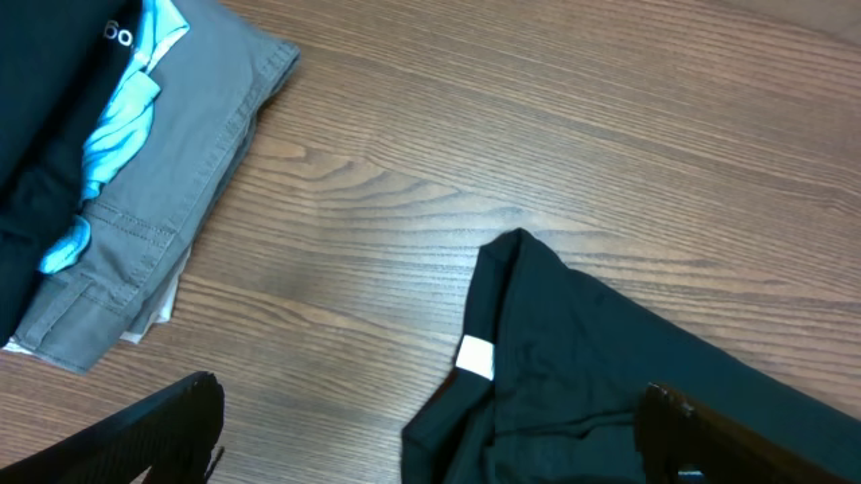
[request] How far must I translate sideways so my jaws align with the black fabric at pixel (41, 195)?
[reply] Roughly 21.7 cm to the left for the black fabric at pixel (41, 195).
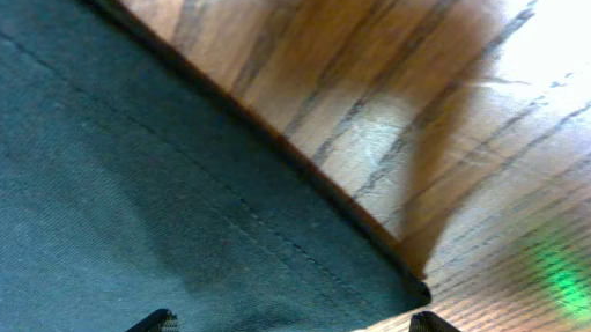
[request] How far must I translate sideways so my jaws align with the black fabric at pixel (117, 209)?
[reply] Roughly 4.1 cm to the left for the black fabric at pixel (117, 209).
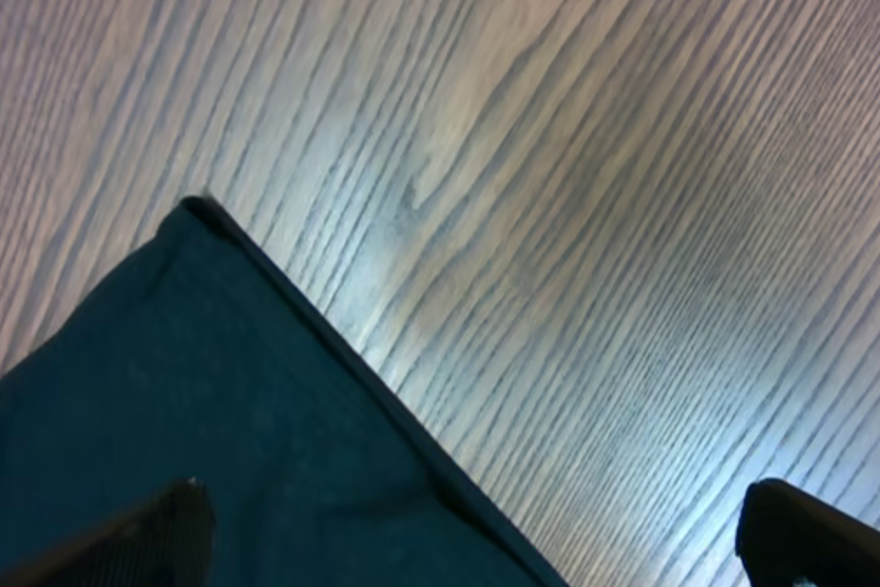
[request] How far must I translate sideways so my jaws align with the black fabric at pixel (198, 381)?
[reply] Roughly 11.4 cm to the left for the black fabric at pixel (198, 381).
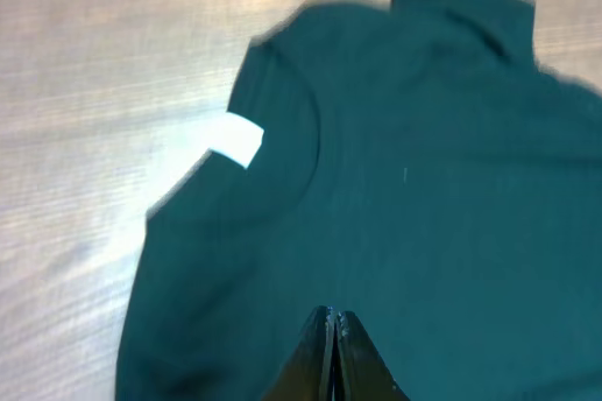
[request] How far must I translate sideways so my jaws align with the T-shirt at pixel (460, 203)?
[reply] Roughly 11.5 cm to the right for the T-shirt at pixel (460, 203).
